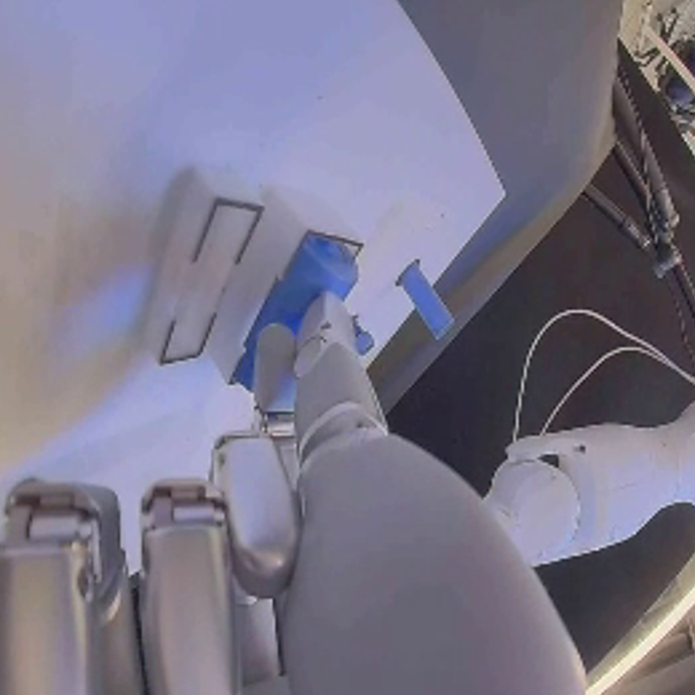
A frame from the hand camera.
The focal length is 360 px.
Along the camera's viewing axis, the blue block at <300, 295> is 0.133 m out.
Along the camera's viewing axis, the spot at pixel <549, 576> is 0.878 m out.
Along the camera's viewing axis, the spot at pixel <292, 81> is 0.099 m out.
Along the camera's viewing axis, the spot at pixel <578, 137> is 0.339 m out.
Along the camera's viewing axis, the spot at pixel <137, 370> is 0.127 m out.
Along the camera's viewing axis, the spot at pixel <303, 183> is 0.131 m out.
